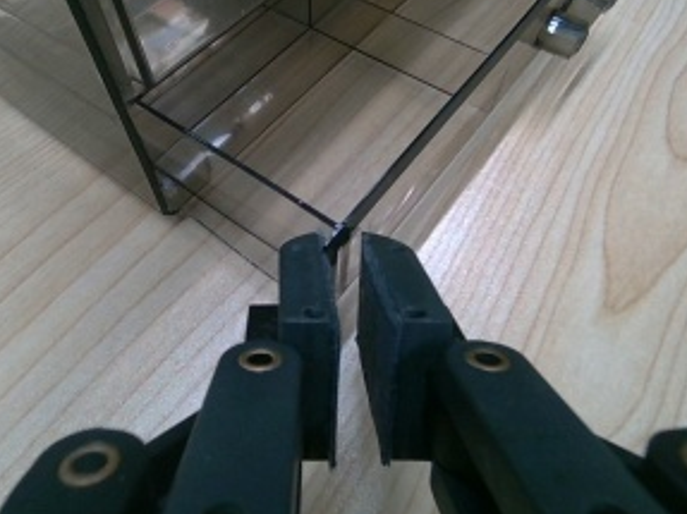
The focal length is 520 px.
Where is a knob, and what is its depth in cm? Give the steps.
Position in the image: (563, 34)
Edges: (543, 27), (580, 45)
Apparent span = sqrt((580 - 543)^2 + (45 - 27)^2) = 41 px
Physical span ≈ 1.2 cm
Distance = focal length * physical span / apparent span = 520 * 1.2 / 41 = 15.2 cm
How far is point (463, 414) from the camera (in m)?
0.06
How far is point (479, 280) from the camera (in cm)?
12.9
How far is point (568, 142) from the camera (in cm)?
15.0
